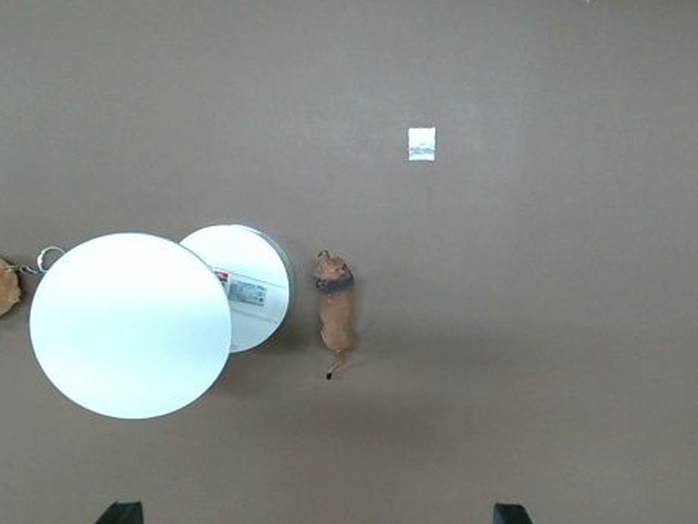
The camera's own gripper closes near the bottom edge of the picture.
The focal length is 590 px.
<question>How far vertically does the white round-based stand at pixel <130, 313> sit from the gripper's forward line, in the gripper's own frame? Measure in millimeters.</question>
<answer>Up 33 mm.</answer>
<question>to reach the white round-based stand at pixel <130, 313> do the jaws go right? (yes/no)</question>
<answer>No.</answer>
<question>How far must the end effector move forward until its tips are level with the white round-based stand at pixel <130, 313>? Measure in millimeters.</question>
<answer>Approximately 196 mm.</answer>
